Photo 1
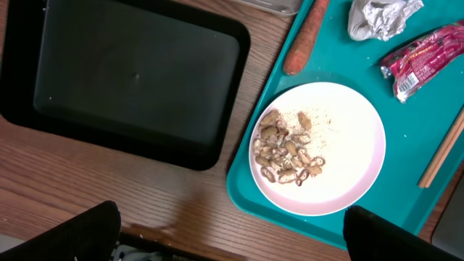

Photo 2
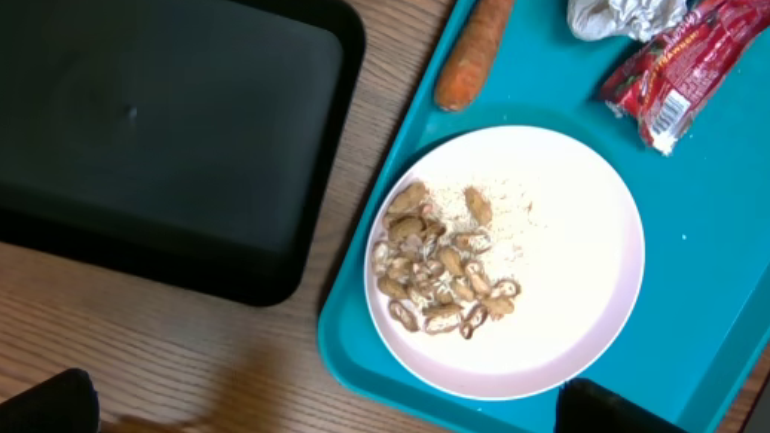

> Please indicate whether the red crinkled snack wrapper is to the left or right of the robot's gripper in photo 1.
right
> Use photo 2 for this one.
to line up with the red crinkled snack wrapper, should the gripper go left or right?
right
